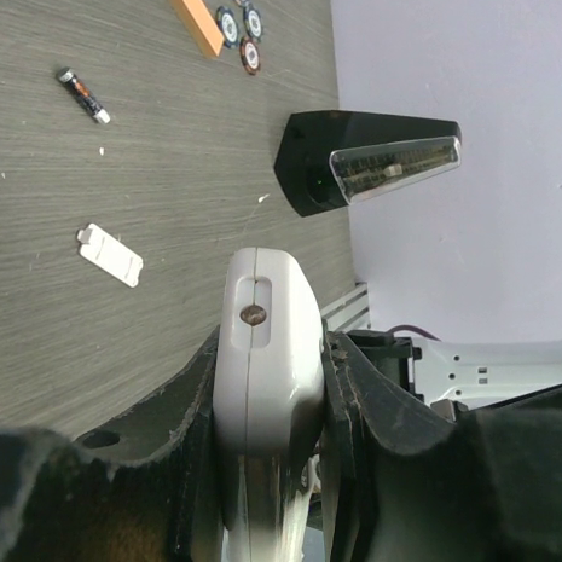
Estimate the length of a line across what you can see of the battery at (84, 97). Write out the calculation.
True size ≈ 4.2 cm
Endpoints: (61, 70), (105, 122)
Apparent size = sqrt((105 - 61)^2 + (122 - 70)^2) = 68 px
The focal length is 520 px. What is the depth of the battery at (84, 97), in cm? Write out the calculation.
Distance from the camera = focal length * true size / apparent size = 520 * 4.2 / 68 = 32.1 cm
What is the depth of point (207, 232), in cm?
47.6
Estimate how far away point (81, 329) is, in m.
0.34
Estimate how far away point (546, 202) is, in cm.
74.8
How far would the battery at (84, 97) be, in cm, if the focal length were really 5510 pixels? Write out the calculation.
Distance from the camera = focal length * true size / apparent size = 5510 * 4.2 / 68 = 340.3 cm
